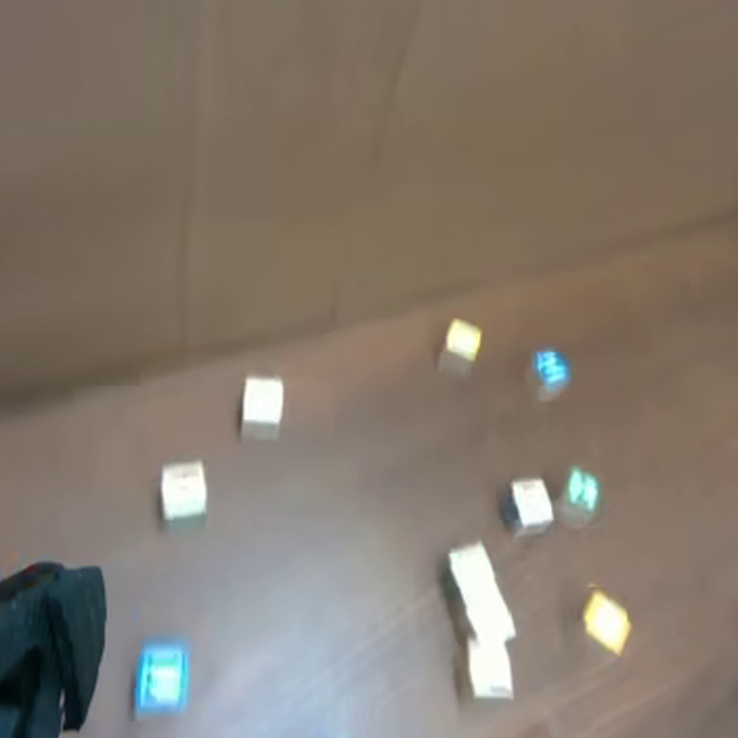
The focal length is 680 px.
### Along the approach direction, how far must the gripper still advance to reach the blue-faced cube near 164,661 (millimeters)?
235 mm

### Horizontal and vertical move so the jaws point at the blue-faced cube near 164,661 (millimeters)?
158 mm to the left / 292 mm down

